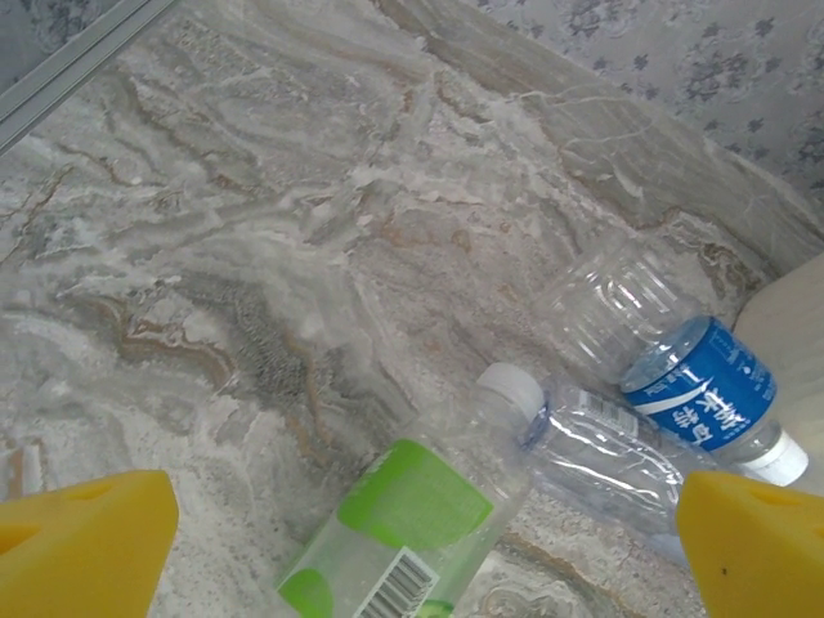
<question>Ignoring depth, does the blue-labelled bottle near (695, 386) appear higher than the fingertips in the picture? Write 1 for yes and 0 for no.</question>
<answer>1</answer>
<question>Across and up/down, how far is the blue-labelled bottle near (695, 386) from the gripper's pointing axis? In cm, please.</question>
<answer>13.5 cm to the right and 7.0 cm down</answer>
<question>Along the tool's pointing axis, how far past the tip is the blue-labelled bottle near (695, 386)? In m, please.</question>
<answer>0.141 m</answer>
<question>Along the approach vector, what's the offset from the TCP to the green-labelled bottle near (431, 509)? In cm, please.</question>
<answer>6.8 cm</answer>
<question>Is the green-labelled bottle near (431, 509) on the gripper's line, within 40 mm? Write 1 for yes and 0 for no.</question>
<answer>0</answer>
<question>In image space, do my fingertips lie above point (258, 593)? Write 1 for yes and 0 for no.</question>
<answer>1</answer>
